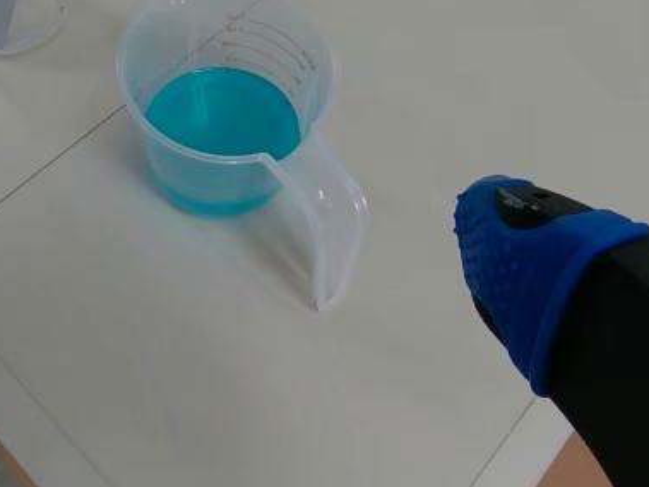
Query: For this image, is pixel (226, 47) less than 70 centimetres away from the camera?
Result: yes
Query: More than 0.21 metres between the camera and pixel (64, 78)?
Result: yes
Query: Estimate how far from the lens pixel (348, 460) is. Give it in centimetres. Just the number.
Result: 31.2
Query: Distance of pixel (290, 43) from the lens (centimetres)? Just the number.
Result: 30.6
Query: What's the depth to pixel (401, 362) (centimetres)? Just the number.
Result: 33.3
